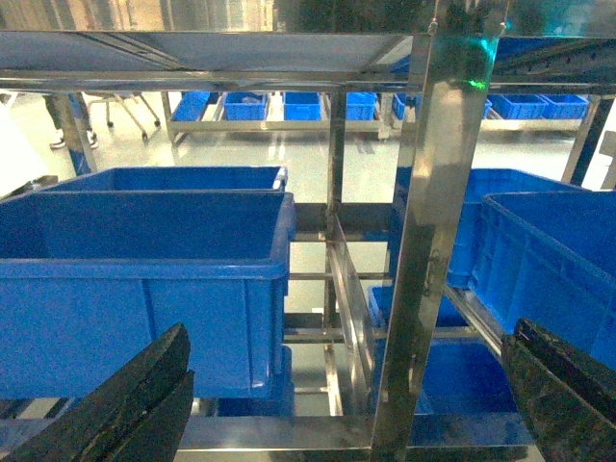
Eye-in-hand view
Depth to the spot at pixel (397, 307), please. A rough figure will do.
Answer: 30 cm
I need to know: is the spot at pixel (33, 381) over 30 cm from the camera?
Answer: yes
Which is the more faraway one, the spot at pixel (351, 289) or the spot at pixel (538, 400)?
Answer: the spot at pixel (351, 289)
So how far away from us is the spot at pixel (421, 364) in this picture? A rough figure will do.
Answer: 33 cm
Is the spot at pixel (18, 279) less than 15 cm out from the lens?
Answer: no
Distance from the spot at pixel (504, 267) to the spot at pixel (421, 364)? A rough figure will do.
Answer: 30 cm
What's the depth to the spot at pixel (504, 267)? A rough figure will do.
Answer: 56 cm
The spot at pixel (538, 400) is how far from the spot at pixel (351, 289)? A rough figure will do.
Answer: 62 cm
